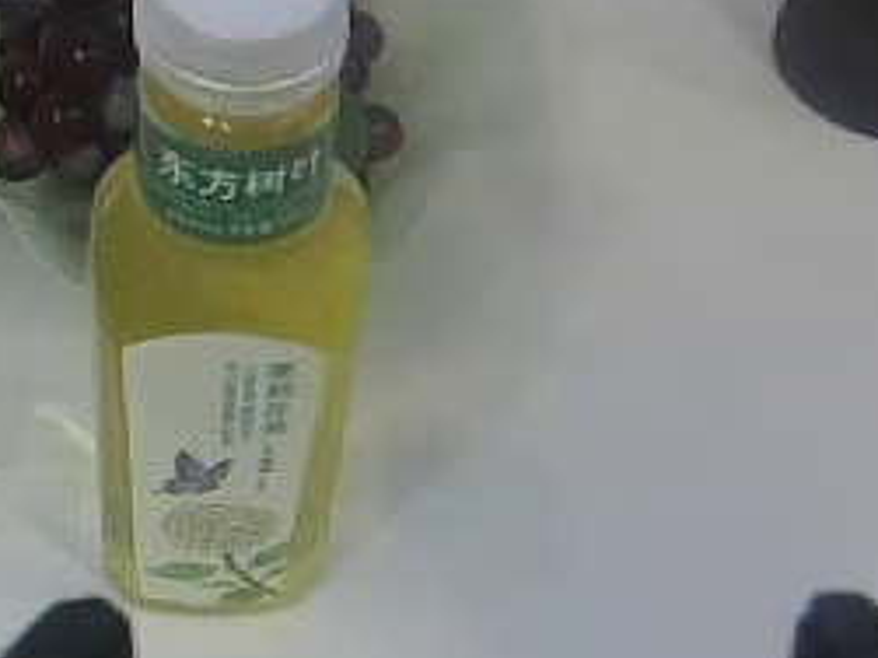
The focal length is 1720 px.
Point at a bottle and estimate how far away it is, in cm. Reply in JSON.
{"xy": [229, 222], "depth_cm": 34.9}
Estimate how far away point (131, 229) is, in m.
0.361
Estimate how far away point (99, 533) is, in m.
0.473
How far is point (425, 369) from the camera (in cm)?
52.1
